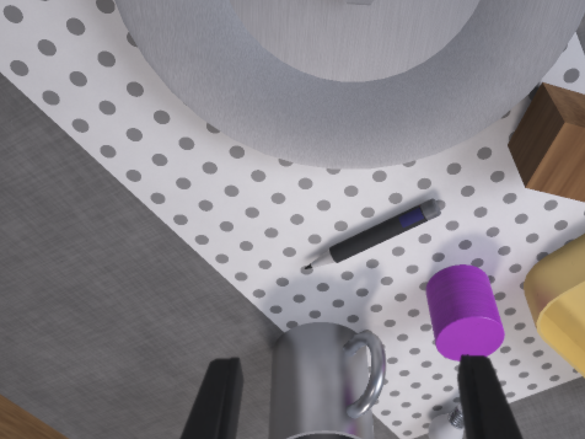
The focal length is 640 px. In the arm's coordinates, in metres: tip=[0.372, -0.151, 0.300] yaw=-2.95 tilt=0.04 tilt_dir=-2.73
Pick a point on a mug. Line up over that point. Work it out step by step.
Mug: pixel (323, 402)
Going straight down, the gripper lands: above the image
Offset right in the image ≈ -0.010 m
Offset up in the image ≈ -0.258 m
Image right, in the arm's axes = (cos(yaw), sin(yaw)) = (cos(-2.95), sin(-2.95)) = (-0.982, -0.190)
Image up, in the arm's axes = (-sin(yaw), cos(yaw)) = (0.190, -0.982)
Move = offset right * image right + offset up * image up = -0.010 * (-0.982, -0.190) + (-0.258) * (0.190, -0.982) = (-0.039, 0.255) m
New position = tip + move = (0.372, -0.151) + (-0.039, 0.255) = (0.333, 0.104) m
Distance to move = sqrt((-0.039)^2 + 0.255^2) = 0.258 m
Lined up already (within 0.02 m)? 0.258 >= 0.02, so no
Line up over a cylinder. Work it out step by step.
Cylinder: pixel (463, 312)
Going straight down, the gripper lands: above the image
Offset right in the image ≈ 0.081 m
Offset up in the image ≈ -0.205 m
Image right, in the arm's axes = (cos(yaw), sin(yaw)) = (cos(-2.95), sin(-2.95)) = (-0.982, -0.190)
Image up, in the arm's axes = (-sin(yaw), cos(yaw)) = (0.190, -0.982)
Move = offset right * image right + offset up * image up = 0.081 * (-0.982, -0.190) + (-0.205) * (0.190, -0.982) = (-0.118, 0.186) m
New position = tip + move = (0.372, -0.151) + (-0.118, 0.186) = (0.254, 0.035) m
Distance to move = sqrt((-0.118)^2 + 0.186^2) = 0.220 m
Lined up already (within 0.02 m)? 0.220 >= 0.02, so no
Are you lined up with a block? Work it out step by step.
Block: pixel (569, 144)
Going straight down, the gripper lands: above the image
Offset right in the image ≈ 0.121 m
Offset up in the image ≈ -0.083 m
Image right, in the arm's axes = (cos(yaw), sin(yaw)) = (cos(-2.95), sin(-2.95)) = (-0.982, -0.190)
Image up, in the arm's axes = (-sin(yaw), cos(yaw)) = (0.190, -0.982)
Move = offset right * image right + offset up * image up = 0.121 * (-0.982, -0.190) + (-0.083) * (0.190, -0.982) = (-0.135, 0.059) m
New position = tip + move = (0.372, -0.151) + (-0.135, 0.059) = (0.237, -0.092) m
Distance to move = sqrt((-0.135)^2 + 0.059^2) = 0.147 m
Lined up (within 0.02 m)? 0.147 >= 0.02, so no
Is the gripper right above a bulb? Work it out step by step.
Bulb: pixel (447, 429)
Going straight down, the gripper lands: above the image
Offset right in the image ≈ 0.092 m
Offset up in the image ≈ -0.375 m
Image right, in the arm's axes = (cos(yaw), sin(yaw)) = (cos(-2.95), sin(-2.95)) = (-0.982, -0.190)
Image up, in the arm's axes = (-sin(yaw), cos(yaw)) = (0.190, -0.982)
Move = offset right * image right + offset up * image up = 0.092 * (-0.982, -0.190) + (-0.375) * (0.190, -0.982) = (-0.162, 0.351) m
New position = tip + move = (0.372, -0.151) + (-0.162, 0.351) = (0.210, 0.200) m
Distance to move = sqrt((-0.162)^2 + 0.351^2) = 0.387 m
Lined up (within 0.02 m)? 0.387 >= 0.02, so no
